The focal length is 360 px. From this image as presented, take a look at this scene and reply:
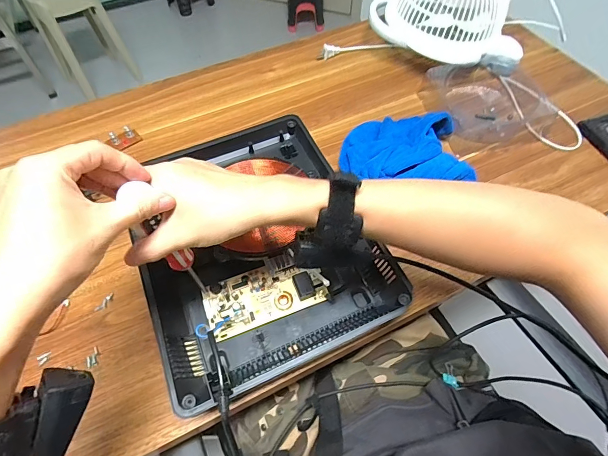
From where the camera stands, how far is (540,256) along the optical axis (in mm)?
258

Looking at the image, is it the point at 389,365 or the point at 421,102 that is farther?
the point at 421,102

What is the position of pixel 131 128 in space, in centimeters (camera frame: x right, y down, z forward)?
(-30.0, -17.3, 62.6)

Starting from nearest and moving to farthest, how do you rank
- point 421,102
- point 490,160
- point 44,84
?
point 490,160 → point 421,102 → point 44,84

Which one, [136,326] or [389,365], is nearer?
[136,326]

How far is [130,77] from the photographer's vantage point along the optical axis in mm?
2086

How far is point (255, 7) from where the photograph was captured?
2.328m

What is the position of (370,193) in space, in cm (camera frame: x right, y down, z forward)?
(5.1, -2.7, 28.0)

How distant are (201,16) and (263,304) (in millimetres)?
2586

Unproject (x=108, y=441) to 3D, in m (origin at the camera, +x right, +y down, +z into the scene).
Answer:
(-0.206, 0.225, 0.379)

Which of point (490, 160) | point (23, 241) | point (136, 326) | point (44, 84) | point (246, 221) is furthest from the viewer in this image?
point (44, 84)

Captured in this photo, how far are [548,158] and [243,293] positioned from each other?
0.533m

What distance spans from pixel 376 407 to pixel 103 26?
2087 mm

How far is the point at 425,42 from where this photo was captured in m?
0.673

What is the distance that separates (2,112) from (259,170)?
2.077 metres

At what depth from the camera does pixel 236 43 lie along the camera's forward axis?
2.460 meters

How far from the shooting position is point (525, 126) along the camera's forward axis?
62.9 cm

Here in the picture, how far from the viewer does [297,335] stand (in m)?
0.414

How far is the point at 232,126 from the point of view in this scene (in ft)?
2.098

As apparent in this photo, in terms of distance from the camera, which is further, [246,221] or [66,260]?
[246,221]

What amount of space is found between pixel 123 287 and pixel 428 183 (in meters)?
0.400

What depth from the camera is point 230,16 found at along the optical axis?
7.876ft

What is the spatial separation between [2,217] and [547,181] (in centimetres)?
66.2
